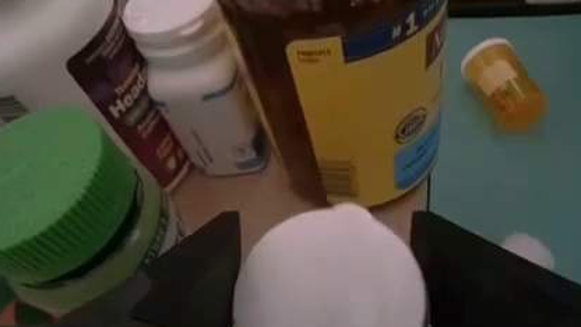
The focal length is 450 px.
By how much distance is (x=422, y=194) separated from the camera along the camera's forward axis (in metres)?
0.19

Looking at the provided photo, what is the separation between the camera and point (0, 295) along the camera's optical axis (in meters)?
0.14

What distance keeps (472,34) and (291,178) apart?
1.102ft

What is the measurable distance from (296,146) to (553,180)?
26.4cm

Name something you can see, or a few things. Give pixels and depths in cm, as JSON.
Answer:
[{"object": "white-capped bottle", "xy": [327, 305], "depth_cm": 7.9}, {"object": "yellow label", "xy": [359, 109], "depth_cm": 13.7}, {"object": "green-capped bottle", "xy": [42, 200], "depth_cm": 10.5}]

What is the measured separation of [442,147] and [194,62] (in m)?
0.26

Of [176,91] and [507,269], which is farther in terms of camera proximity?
[176,91]

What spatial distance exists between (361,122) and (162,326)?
98mm

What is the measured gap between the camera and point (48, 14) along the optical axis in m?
0.15

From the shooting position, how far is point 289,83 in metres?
0.13

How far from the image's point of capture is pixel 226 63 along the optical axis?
17.3 cm

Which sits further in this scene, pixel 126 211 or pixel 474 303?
pixel 126 211

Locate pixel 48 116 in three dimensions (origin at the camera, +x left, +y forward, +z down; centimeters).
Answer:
(6.6, 12.2, -1.3)

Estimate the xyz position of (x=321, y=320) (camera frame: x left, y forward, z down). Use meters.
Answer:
(-0.005, 0.078, 0.027)

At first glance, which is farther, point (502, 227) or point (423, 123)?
point (502, 227)

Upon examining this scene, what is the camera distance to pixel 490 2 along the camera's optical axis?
44.7 centimetres

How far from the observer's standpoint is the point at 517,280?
70mm

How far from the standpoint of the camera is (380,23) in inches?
4.59
